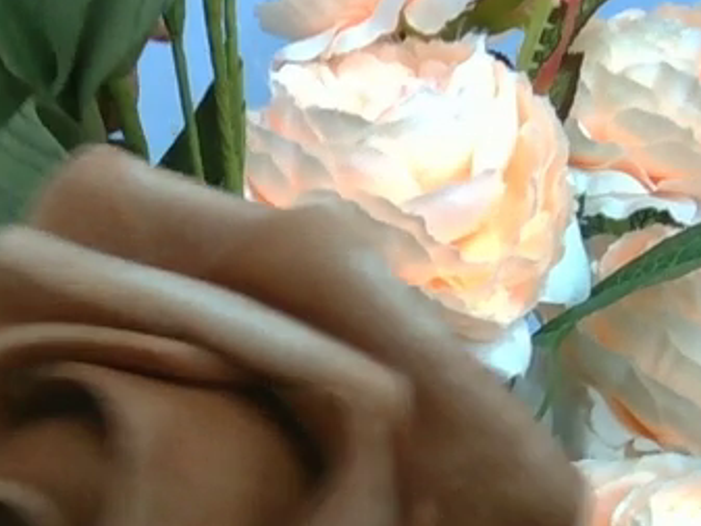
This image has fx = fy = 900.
Tell me if the spot at (x=221, y=292) is nearer to the camera than 0.06 m.
[A] Yes
[B] No
Answer: B
Tell me if the spot at (x=417, y=25) is nearer to the camera than 0.09 m.
[A] No
[B] Yes
Answer: A
Tell me if the spot at (x=319, y=84) is nearer to the camera than 0.3 m.
[A] Yes
[B] No
Answer: A
Tell me if the spot at (x=234, y=248) is nearer to the camera than 0.03 m.
[A] Yes
[B] No
Answer: B
Tell me if the spot at (x=356, y=510) is nearer to the camera than 0.1 m.
[A] No
[B] Yes
Answer: B
Tell me if the spot at (x=685, y=502) is nearer to the camera than 0.09 m.
[A] Yes
[B] No
Answer: B
